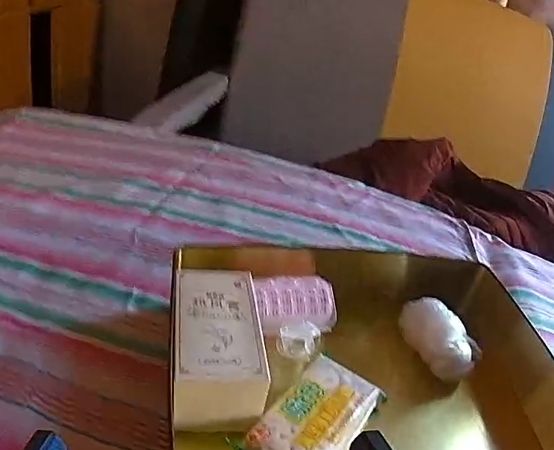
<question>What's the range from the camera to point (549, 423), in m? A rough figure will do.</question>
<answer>0.28</answer>
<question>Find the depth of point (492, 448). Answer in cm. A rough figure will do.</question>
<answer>27</answer>
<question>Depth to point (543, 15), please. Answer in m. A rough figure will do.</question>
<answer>1.02</answer>
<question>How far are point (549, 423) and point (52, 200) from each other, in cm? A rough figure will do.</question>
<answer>51</answer>
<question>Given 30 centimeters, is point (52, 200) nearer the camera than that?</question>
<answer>no</answer>
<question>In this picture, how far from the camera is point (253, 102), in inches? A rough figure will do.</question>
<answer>43</answer>
